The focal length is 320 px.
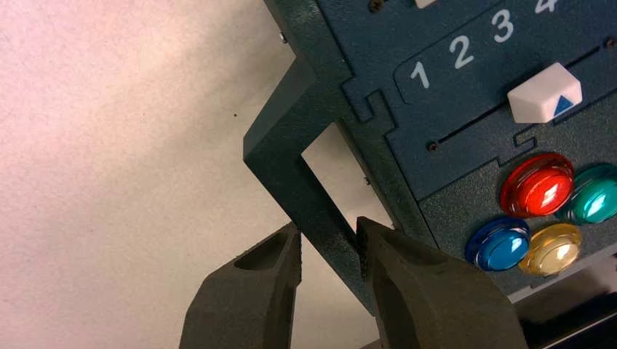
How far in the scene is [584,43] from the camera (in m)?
0.11

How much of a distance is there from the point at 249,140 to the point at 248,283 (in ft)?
0.18

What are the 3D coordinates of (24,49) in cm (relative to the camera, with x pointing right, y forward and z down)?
(-14.2, 15.6, -6.4)

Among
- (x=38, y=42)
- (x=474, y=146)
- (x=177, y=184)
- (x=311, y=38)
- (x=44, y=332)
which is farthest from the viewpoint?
(x=44, y=332)

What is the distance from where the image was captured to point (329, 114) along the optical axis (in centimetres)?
10.7

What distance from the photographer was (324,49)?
0.316 ft

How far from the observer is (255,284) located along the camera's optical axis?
0.264 feet

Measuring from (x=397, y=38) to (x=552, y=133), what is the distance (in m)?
0.08

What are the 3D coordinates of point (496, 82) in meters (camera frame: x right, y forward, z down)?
(0.067, 0.112, -0.034)

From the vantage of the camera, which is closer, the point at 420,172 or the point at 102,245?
the point at 420,172

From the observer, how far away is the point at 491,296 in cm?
7.2

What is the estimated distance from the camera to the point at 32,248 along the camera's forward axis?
21.1 centimetres

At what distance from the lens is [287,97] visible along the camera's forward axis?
4.35 inches

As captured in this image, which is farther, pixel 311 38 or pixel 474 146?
pixel 474 146

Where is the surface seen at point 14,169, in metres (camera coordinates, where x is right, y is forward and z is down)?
(-0.173, 0.184, -0.004)

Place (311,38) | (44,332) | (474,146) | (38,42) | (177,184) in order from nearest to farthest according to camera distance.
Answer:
(311,38) → (474,146) → (38,42) → (177,184) → (44,332)

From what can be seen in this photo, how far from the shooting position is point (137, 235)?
0.22 meters

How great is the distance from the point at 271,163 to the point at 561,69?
104 mm

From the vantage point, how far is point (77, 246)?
217 mm

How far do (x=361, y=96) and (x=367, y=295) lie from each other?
99 millimetres

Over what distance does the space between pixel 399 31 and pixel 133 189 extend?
185 mm

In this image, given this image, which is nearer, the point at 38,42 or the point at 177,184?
the point at 38,42

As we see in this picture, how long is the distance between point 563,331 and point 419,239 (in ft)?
1.20
